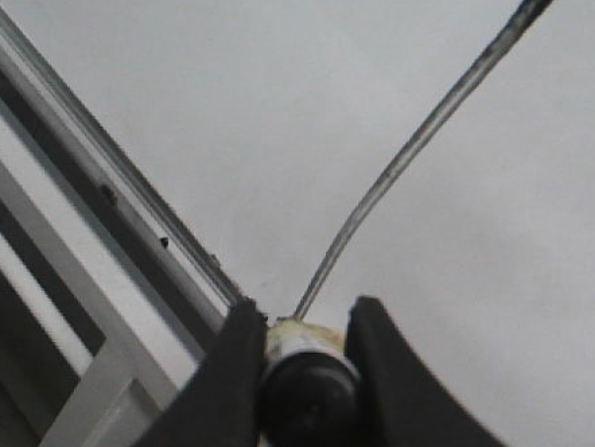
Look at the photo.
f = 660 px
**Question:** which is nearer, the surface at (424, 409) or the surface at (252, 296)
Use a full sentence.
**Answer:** Of the surface at (424, 409) and the surface at (252, 296), the camera is closer to the surface at (424, 409).

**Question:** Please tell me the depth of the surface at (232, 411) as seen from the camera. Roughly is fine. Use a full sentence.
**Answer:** The depth at the surface at (232, 411) is 8 cm.

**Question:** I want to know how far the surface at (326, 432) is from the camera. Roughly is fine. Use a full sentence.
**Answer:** From the lens, the surface at (326, 432) is about 9 cm away.

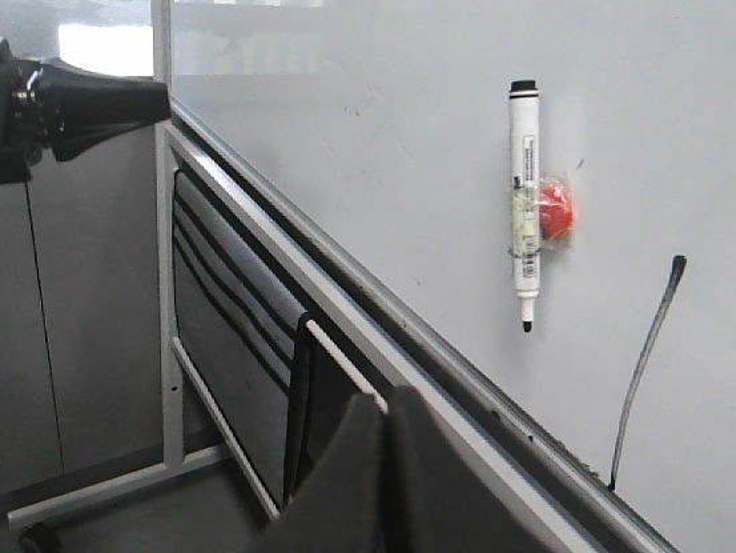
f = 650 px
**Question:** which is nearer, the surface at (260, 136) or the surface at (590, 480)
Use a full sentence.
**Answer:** Of the surface at (260, 136) and the surface at (590, 480), the camera is closer to the surface at (590, 480).

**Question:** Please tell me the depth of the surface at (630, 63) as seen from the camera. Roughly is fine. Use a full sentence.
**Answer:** The depth at the surface at (630, 63) is 30 cm.

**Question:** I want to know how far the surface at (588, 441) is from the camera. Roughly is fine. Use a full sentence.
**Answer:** From the lens, the surface at (588, 441) is about 37 cm away.

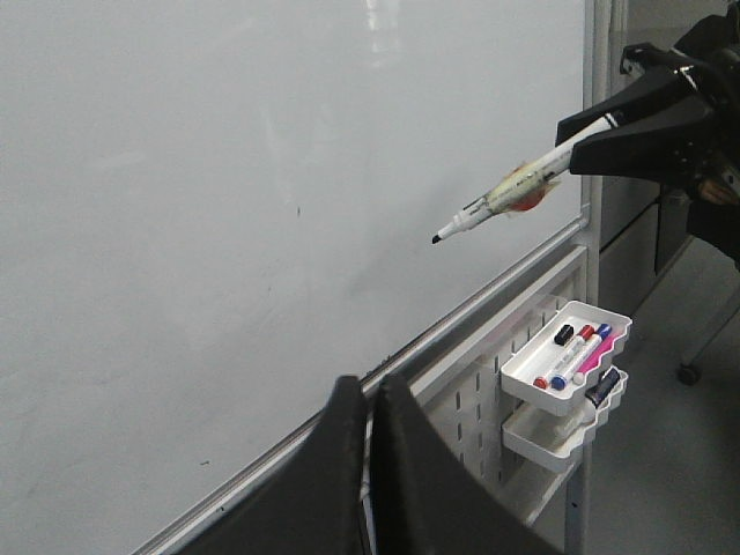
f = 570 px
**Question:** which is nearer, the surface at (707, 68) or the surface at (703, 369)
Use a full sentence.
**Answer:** Of the surface at (707, 68) and the surface at (703, 369), the camera is closer to the surface at (707, 68).

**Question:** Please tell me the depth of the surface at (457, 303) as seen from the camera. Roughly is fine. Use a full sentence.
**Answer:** The depth at the surface at (457, 303) is 56 cm.

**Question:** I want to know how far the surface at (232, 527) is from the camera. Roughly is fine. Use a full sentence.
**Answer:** From the lens, the surface at (232, 527) is about 6 cm away.

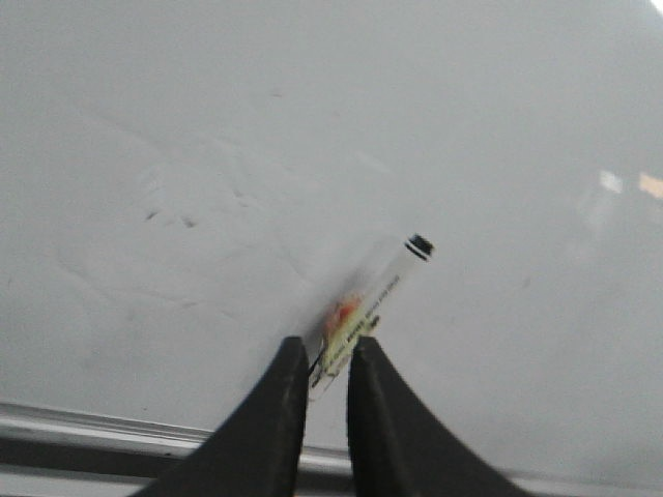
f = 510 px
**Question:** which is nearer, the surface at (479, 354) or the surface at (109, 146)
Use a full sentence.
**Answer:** Of the surface at (479, 354) and the surface at (109, 146), the camera is closer to the surface at (109, 146).

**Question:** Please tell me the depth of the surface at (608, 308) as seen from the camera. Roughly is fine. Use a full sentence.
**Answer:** The depth at the surface at (608, 308) is 38 cm.

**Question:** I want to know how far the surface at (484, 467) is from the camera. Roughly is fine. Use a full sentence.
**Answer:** From the lens, the surface at (484, 467) is about 7 cm away.

